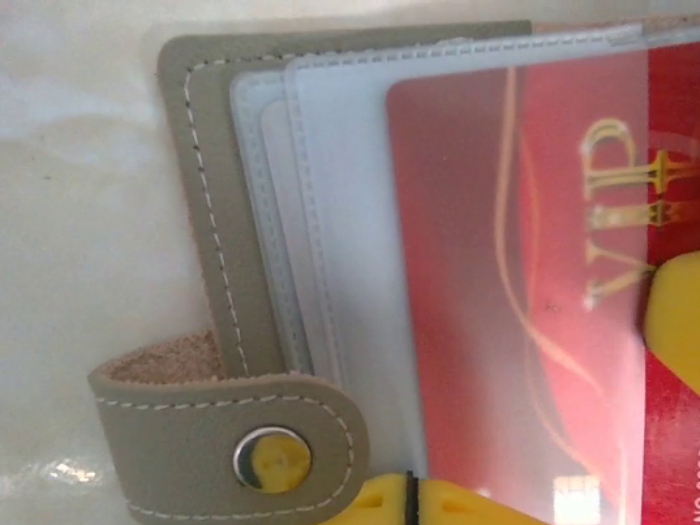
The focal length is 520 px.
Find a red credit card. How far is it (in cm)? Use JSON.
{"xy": [554, 181], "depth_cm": 8.0}
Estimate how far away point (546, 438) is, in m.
0.09
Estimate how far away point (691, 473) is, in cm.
9.4
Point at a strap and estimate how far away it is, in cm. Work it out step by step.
Pixel: (218, 455)
Endpoints: (116, 469), (350, 400)
Span in the image = √((350 - 116)² + (469 - 400)²) = 244 px
Physical span ≈ 3.1 cm
Depth = focal length · physical span / span in the image = 520 · 3.1 / 244 = 6.6 cm
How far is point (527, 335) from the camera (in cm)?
8.7
